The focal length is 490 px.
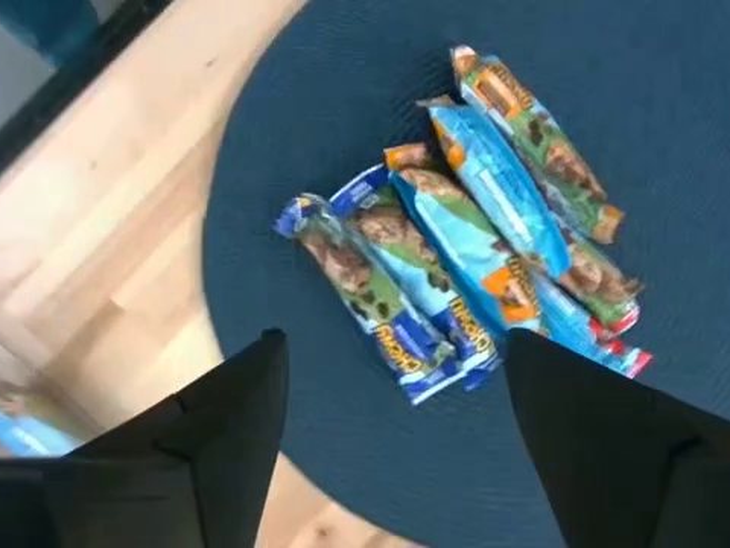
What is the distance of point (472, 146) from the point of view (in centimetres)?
26.2

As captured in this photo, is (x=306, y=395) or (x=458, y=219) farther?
(x=306, y=395)

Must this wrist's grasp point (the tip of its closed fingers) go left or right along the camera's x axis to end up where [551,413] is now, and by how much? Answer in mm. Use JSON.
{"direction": "right", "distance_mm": 23}

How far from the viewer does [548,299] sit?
265 mm

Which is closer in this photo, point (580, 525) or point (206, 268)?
point (580, 525)

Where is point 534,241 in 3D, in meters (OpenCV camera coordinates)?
(0.085, -0.017, 0.250)

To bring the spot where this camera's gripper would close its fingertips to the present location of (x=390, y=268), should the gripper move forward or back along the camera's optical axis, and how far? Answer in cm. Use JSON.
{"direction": "forward", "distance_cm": 16.4}

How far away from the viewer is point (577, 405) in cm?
8.0

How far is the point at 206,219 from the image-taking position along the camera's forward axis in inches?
11.38

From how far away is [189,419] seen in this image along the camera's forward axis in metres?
0.066

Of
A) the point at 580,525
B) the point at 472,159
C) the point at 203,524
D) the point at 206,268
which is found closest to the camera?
the point at 203,524

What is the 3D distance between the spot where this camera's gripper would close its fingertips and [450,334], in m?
0.167

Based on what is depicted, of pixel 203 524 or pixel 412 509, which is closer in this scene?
pixel 203 524

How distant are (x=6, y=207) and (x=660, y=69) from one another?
40.0 centimetres

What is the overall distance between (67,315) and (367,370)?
0.590 feet

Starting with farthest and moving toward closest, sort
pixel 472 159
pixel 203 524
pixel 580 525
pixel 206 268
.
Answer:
pixel 206 268 → pixel 472 159 → pixel 580 525 → pixel 203 524

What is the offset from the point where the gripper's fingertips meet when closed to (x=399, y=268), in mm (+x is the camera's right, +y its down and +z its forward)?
(9, -21, 162)

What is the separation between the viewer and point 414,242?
270 millimetres

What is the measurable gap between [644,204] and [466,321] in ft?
0.437

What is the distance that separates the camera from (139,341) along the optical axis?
11.46 inches

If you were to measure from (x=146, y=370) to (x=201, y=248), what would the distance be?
79 mm

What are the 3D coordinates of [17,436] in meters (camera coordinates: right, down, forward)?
(-0.183, 0.085, 0.258)

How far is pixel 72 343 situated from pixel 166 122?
14.2cm

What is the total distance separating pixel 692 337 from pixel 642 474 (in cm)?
27.8

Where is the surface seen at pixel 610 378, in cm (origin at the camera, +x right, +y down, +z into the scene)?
(4.0, 1.7, 8.2)

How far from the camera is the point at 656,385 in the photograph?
0.961ft

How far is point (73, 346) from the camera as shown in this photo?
11.42 inches
